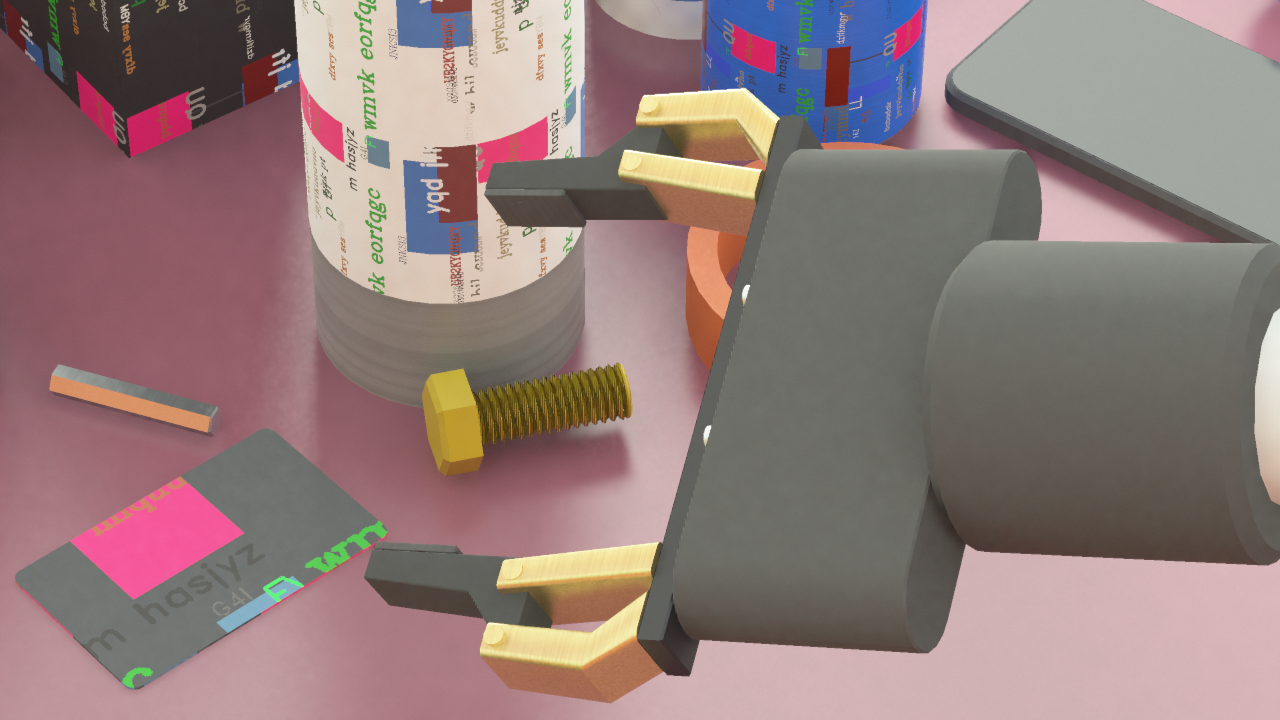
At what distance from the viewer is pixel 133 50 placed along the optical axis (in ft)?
3.825

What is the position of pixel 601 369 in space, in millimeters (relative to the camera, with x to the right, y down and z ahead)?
(-10, 3, 1100)

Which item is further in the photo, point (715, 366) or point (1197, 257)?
point (715, 366)

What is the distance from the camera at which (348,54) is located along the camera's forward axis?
103.8cm

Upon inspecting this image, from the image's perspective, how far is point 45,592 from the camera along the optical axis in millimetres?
1064

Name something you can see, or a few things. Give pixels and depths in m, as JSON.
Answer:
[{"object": "bolt", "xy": [515, 410], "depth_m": 1.092}, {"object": "card", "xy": [200, 558], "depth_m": 1.074}]

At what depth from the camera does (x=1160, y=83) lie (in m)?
1.207

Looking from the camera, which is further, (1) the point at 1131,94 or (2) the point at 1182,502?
(1) the point at 1131,94

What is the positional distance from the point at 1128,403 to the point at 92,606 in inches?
14.67

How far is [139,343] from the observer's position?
1134 millimetres

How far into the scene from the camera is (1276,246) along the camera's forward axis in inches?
31.42

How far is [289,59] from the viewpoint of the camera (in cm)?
120.8

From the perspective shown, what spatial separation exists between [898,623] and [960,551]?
30 millimetres

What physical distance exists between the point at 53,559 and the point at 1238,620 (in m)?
0.313

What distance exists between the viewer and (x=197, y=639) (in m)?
1.053

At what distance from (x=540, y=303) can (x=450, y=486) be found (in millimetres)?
56

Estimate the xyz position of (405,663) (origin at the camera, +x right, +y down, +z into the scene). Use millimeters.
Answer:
(-61, 79, 1048)

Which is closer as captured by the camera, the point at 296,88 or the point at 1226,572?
the point at 1226,572
